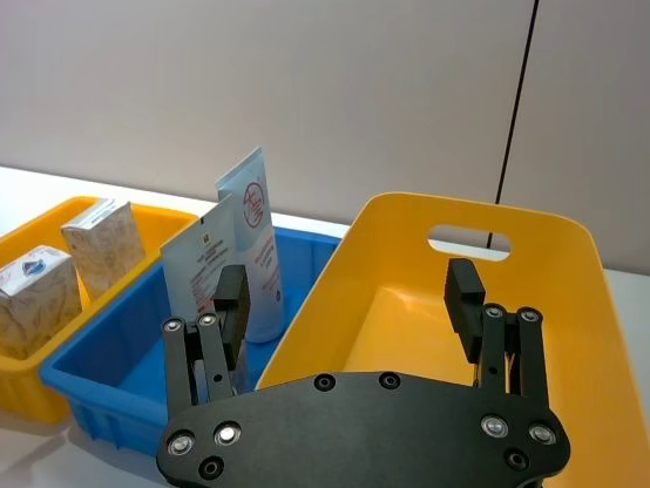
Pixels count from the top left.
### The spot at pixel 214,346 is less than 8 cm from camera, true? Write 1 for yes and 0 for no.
0

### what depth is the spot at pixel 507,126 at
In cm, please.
About 46.4 cm.

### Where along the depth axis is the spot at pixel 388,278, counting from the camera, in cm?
About 50.3 cm.

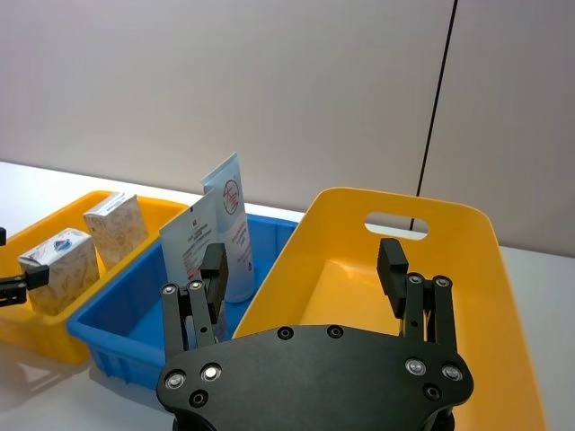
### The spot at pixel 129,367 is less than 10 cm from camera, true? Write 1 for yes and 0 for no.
0

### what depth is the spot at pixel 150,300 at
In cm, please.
About 43.9 cm.

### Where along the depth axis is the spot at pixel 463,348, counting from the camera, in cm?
About 33.5 cm.

